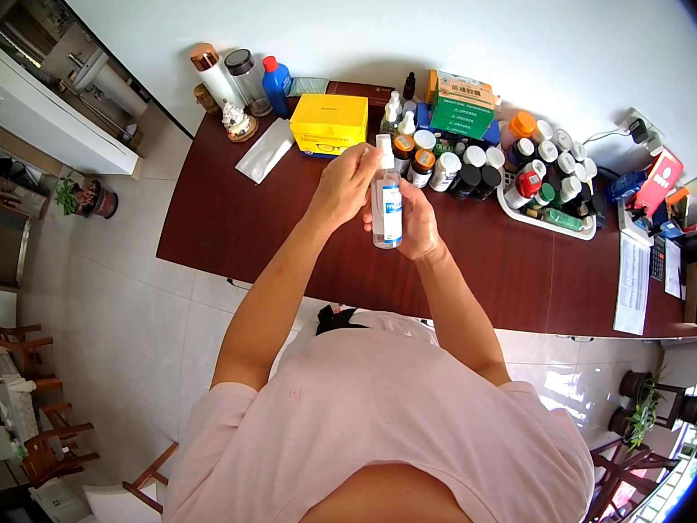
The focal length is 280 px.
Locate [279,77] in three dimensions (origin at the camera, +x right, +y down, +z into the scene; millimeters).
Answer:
(-156, -420, 521)

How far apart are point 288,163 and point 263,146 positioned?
8.8 centimetres

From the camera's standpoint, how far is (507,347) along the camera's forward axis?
1.291 m

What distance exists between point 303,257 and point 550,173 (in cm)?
58.9

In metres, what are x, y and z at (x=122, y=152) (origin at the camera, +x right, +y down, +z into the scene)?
(-1.530, -0.724, 1.303)

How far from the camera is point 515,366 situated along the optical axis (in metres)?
1.264

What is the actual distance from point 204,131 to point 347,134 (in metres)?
0.450

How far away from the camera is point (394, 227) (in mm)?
353

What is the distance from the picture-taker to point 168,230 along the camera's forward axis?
0.601 metres

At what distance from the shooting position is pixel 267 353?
313 millimetres

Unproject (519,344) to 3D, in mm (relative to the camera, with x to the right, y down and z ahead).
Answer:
(966, 477, 1299)

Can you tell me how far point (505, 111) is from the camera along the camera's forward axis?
497mm

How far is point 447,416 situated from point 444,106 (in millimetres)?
472

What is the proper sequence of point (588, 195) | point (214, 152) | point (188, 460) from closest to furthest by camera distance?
point (188, 460)
point (588, 195)
point (214, 152)

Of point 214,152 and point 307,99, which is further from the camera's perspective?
point 214,152

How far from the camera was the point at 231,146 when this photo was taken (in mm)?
628

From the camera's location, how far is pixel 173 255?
58.8 cm

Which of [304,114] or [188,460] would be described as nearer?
[188,460]

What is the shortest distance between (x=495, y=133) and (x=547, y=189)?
0.166 metres

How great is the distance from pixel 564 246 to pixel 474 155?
1.153 ft

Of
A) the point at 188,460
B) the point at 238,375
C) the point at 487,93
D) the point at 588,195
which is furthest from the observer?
the point at 588,195

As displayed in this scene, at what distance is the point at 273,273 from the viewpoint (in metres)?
0.304

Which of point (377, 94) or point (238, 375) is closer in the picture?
point (238, 375)
